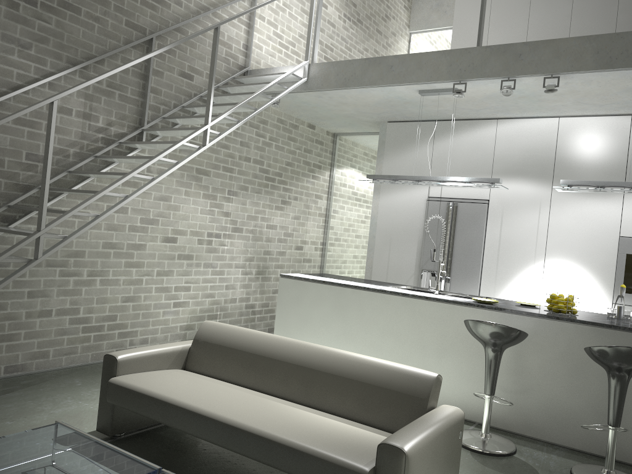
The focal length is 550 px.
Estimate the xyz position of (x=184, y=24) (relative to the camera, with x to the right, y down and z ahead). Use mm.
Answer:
(-1371, -2217, 5723)

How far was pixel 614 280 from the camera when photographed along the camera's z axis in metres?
5.68

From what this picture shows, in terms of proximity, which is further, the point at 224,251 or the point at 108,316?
the point at 224,251

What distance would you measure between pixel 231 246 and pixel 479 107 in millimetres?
3281

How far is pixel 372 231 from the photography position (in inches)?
284

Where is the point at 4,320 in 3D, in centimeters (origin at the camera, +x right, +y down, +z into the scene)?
(-251, 67, 442)

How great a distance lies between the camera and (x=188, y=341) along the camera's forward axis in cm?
400

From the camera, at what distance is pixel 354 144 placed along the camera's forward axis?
8.18 m

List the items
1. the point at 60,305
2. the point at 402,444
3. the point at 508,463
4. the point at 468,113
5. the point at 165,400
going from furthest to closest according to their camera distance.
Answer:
the point at 468,113 → the point at 60,305 → the point at 508,463 → the point at 165,400 → the point at 402,444

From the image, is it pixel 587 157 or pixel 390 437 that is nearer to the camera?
pixel 390 437

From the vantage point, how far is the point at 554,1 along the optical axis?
8.16 metres

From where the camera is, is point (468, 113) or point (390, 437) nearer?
point (390, 437)

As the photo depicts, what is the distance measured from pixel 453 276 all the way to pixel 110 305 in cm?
385

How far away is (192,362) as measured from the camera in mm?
3857

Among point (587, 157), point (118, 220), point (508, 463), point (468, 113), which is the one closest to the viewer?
point (508, 463)

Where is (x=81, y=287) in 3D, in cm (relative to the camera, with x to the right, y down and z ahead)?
(-213, 46, 497)

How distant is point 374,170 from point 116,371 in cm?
534

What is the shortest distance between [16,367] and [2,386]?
1.02ft

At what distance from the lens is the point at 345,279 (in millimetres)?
5802

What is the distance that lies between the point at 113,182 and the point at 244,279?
298 cm

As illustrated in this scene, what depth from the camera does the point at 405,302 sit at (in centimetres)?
489

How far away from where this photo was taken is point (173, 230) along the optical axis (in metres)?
5.83

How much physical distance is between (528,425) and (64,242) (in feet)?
12.2
